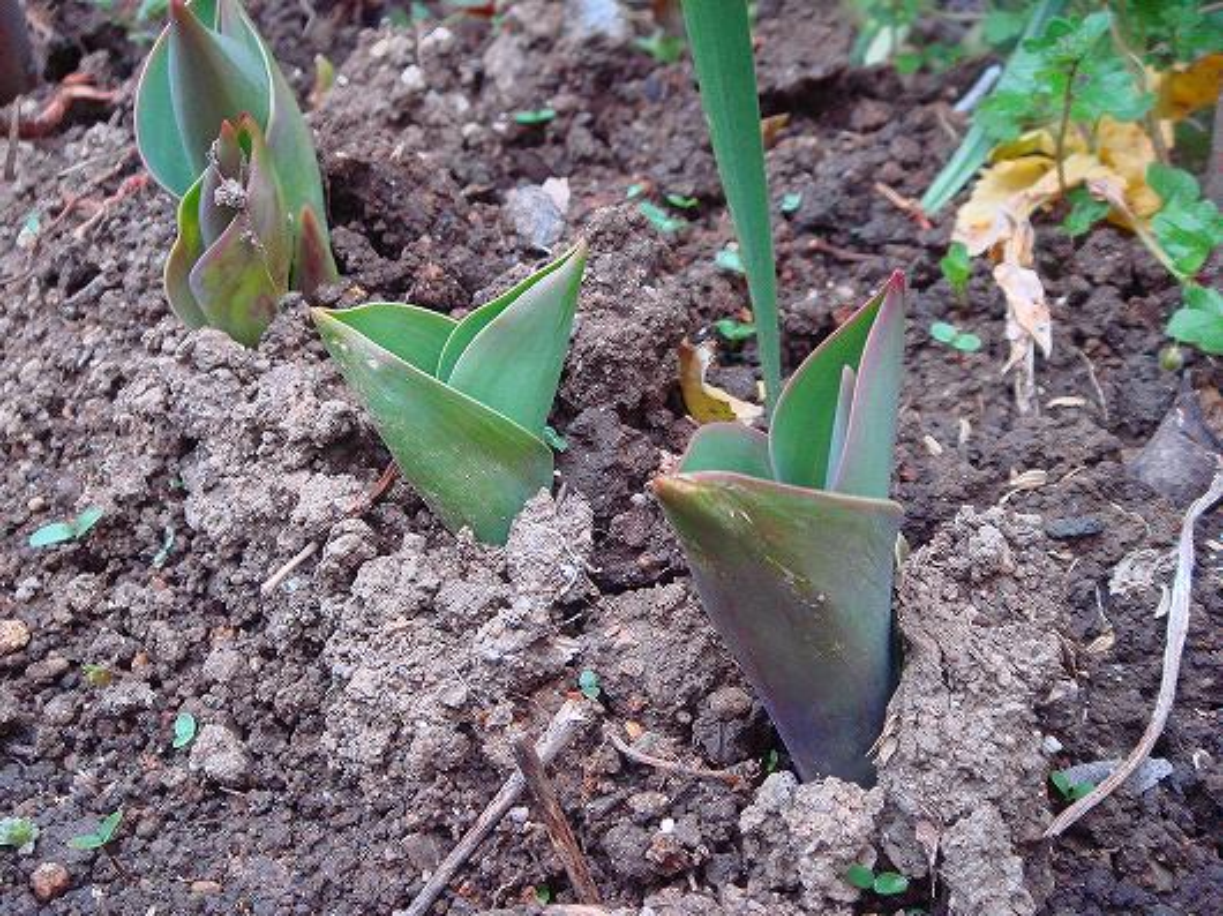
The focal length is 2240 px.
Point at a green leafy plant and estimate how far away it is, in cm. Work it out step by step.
Pixel: (464, 391)
Edge pixels: (458, 529), (471, 312)
Span in the image = √((471 - 458)² + (529 - 312)²) = 217 px
Actual span ≈ 4.4 cm
Distance = focal length × actual span / span in the image = 2240 × 4.4 / 217 = 45.4 cm
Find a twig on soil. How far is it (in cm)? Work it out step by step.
Pixel: (557, 822)
Edge pixels: (518, 739), (591, 903)
Span in the image = √((591 - 518)² + (903 - 739)²) = 180 px
Actual span ≈ 3.3 cm
Distance = focal length × actual span / span in the image = 2240 × 3.3 / 180 = 41.1 cm
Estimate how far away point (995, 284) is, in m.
0.551
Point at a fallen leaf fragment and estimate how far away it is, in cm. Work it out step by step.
Pixel: (707, 393)
Edge pixels: (679, 344), (739, 421)
Span in the image = √((739 - 679)² + (421 - 344)²) = 98 px
Actual span ≈ 2.2 cm
Distance = focal length × actual span / span in the image = 2240 × 2.2 / 98 = 50.3 cm
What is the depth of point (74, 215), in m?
0.590
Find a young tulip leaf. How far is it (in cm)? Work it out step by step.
Pixel: (806, 543)
Edge pixels: (801, 774), (894, 275)
Span in the image = √((894 - 801)² + (774 - 275)²) = 508 px
Actual span ≈ 9.0 cm
Distance = focal length × actual span / span in the image = 2240 × 9.0 / 508 = 39.7 cm
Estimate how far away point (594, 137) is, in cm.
62.0
